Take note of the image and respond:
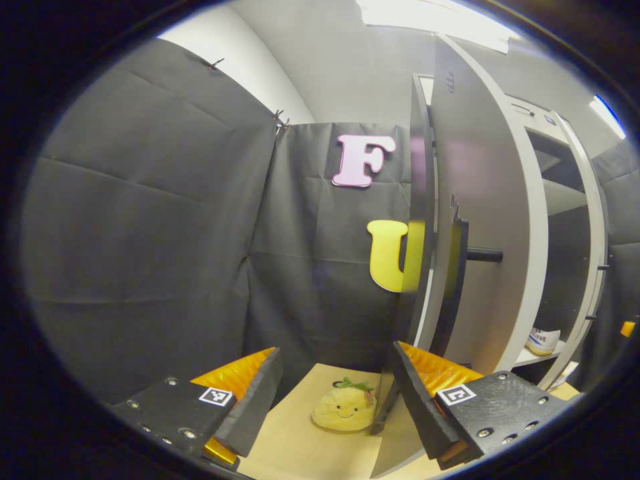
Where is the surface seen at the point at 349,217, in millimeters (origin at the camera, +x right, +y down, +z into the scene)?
(129, -114, 918)

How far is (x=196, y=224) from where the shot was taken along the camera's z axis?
2.162 ft

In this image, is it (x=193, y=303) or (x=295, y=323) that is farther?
(x=295, y=323)

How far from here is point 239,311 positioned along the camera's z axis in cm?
82.6

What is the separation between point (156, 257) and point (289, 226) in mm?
573

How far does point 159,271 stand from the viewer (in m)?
0.53

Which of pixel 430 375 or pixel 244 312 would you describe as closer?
pixel 430 375

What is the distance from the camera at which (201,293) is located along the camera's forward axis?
0.67 m

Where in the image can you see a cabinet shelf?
(533, 357)

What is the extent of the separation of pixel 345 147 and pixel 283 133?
15.03 inches

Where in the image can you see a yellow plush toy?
(344,408)

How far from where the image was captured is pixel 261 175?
963 millimetres

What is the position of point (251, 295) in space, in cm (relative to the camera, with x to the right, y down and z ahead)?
(-32.1, 28.8, 91.7)

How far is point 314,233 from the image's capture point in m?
0.93

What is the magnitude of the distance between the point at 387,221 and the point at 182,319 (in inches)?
36.26

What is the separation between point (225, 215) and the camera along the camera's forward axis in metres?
0.78

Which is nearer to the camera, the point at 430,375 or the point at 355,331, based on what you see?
the point at 430,375

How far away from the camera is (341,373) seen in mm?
807

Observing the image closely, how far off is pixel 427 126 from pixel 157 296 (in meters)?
0.87
